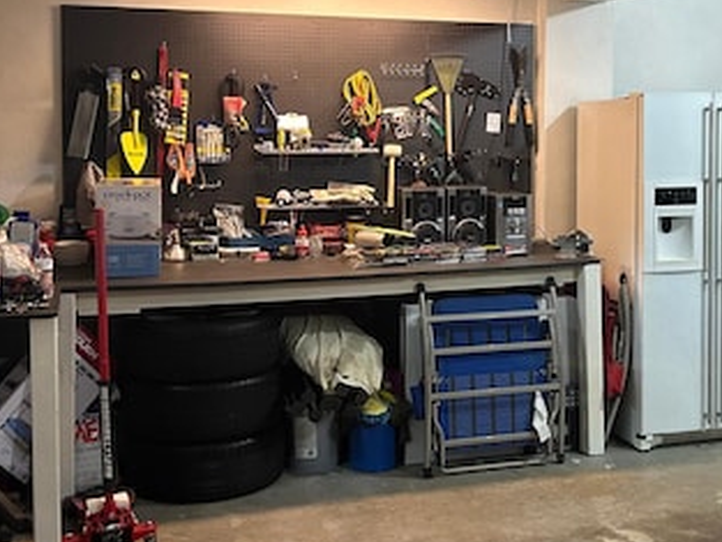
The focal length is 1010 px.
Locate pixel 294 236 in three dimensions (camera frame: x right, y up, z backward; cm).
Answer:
(-33, 18, -529)

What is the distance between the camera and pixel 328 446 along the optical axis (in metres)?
5.04

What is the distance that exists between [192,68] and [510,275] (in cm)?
195

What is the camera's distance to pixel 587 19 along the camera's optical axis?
568 centimetres

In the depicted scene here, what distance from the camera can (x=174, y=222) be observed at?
17.6 feet

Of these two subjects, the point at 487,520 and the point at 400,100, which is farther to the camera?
the point at 400,100

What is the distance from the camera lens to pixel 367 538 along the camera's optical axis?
14.0 ft

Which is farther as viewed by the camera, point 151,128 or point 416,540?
point 151,128

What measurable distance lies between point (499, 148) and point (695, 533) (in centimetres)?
244

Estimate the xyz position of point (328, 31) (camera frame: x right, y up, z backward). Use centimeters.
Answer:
(-17, 129, -540)

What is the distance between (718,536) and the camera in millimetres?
4086

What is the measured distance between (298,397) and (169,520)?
2.77 feet

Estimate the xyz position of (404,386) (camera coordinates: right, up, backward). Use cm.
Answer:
(22, -56, -504)

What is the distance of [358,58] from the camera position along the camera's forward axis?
5455 mm

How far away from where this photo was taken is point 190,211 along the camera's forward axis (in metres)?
5.37

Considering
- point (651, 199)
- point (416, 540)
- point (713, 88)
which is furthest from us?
point (713, 88)

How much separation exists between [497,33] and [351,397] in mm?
2193

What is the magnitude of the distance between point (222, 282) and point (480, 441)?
4.83 ft

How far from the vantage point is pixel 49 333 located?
3.96m

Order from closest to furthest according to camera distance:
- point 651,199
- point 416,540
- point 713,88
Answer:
point 416,540, point 651,199, point 713,88

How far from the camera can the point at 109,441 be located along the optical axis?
4.48 m

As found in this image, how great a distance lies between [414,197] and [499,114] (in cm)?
70

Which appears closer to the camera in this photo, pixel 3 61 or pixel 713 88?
pixel 3 61
